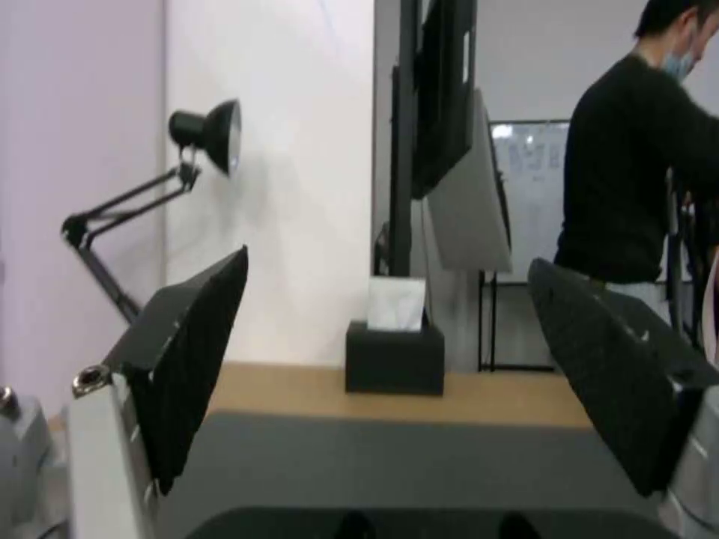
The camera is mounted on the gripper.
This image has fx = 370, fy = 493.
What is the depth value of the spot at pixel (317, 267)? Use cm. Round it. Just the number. 94
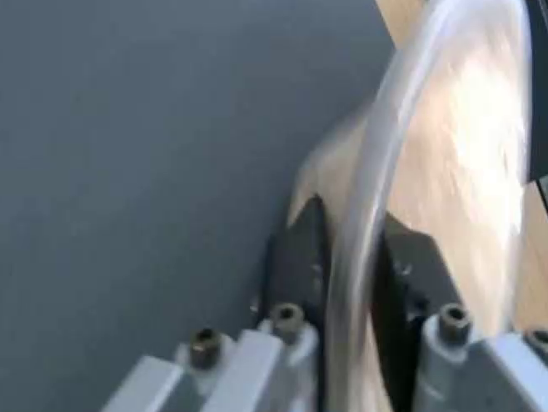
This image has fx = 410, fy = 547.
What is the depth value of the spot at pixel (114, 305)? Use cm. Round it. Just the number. 14
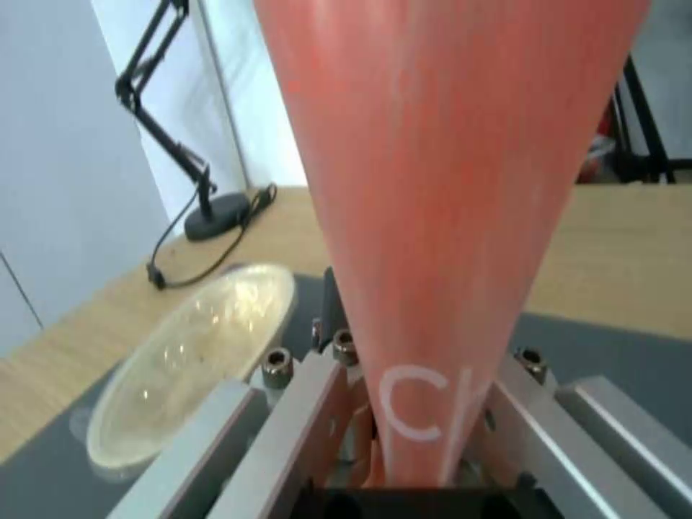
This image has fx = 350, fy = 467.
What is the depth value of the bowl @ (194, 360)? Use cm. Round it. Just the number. 35
